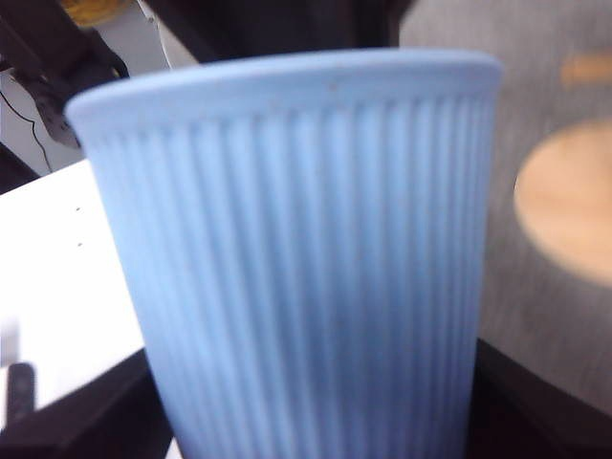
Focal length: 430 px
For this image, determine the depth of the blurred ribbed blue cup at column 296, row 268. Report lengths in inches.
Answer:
2.5 in.
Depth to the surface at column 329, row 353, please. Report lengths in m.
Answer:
0.068 m.
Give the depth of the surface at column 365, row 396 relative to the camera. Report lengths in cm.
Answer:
7.2 cm.
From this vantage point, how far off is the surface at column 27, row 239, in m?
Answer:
0.496 m.
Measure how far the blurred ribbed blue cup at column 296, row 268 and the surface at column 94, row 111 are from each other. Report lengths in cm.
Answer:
3.6 cm.
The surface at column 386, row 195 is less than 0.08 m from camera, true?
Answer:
Yes.
